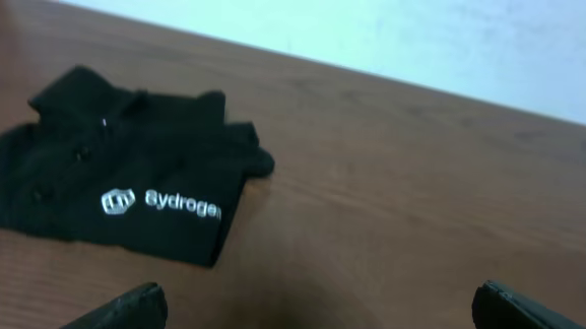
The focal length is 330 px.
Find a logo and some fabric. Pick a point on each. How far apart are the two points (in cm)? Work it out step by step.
Logo: at (119, 198), depth ≈ 25.2 cm
Fabric: at (123, 173), depth ≈ 27.1 cm
Difference in the image plane ≈ 2.2 cm
Depth difference = 27.1 - 25.2 = 1.9 cm
Total distance = √(difference in the image plane² + depth difference²) = √(2.2² + 1.9²) = 2.9 cm
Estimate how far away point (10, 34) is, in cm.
45.8
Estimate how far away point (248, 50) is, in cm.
57.5
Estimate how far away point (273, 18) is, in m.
0.561
